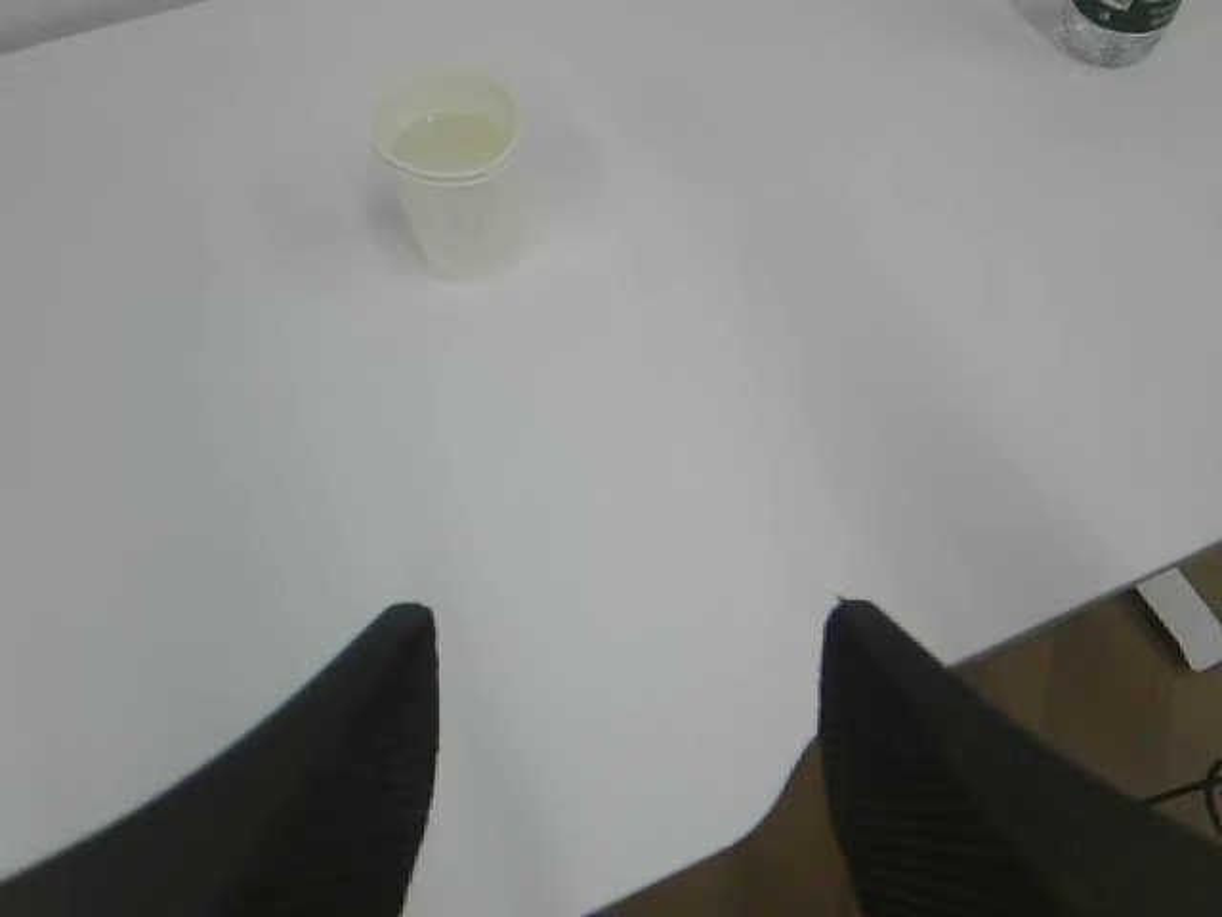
Q: Trimming the picture from its left side, which would disappear sooner: the cup or the bottle at [1110, 33]?
A: The cup
Q: If the robot was trying to centre the bottle at [1110, 33], did its aim overshoot to the right?
A: No
